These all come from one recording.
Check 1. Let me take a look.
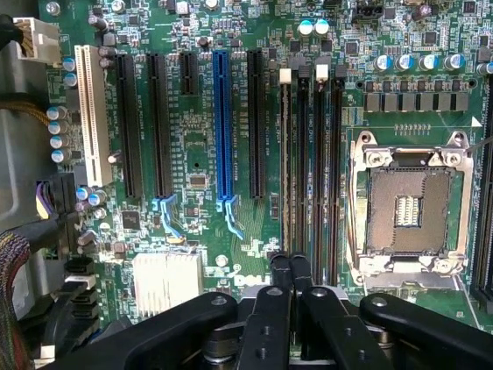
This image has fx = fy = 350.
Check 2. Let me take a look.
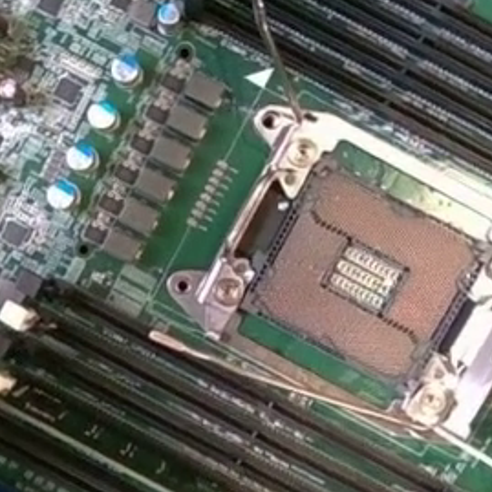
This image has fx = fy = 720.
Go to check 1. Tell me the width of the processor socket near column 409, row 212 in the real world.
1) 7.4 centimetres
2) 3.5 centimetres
1)
